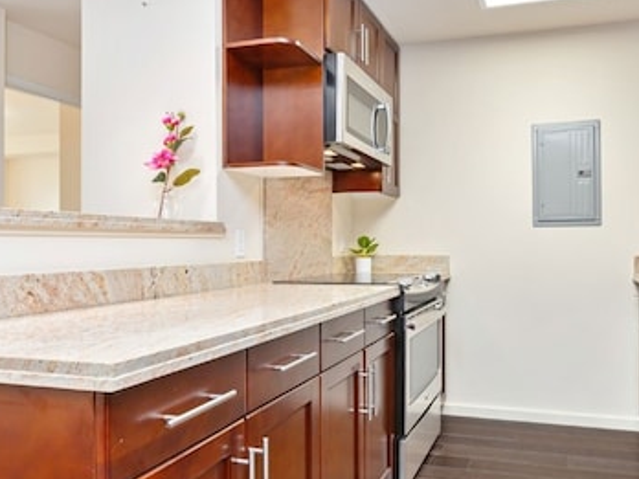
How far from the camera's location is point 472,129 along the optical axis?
10.7 feet

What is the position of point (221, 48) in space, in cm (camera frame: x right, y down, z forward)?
(-38, -77, 219)

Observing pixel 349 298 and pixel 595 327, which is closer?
pixel 349 298

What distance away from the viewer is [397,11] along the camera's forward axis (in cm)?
291

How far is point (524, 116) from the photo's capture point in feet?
10.2

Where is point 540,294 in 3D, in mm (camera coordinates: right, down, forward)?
(1390, 346, 3066)

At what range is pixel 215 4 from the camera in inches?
86.5

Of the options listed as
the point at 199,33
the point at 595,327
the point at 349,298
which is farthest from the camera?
the point at 595,327

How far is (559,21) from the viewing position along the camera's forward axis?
2.88m

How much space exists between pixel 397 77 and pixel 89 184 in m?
1.99

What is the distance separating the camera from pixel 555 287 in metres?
3.03

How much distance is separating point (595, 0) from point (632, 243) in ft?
4.56

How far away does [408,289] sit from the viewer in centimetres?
233

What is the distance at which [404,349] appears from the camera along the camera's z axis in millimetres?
2273

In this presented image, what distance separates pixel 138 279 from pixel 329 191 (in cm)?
157

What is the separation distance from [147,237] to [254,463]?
957mm

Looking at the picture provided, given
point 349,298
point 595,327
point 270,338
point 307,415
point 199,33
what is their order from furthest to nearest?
point 595,327
point 199,33
point 349,298
point 307,415
point 270,338

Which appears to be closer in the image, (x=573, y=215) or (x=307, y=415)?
(x=307, y=415)

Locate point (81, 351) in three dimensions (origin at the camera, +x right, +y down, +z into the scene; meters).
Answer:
(-0.38, 0.19, 0.95)

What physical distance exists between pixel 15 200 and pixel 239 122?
622cm

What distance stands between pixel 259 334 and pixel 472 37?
276 centimetres

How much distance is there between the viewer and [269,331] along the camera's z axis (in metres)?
1.23

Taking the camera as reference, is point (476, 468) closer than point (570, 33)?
Yes
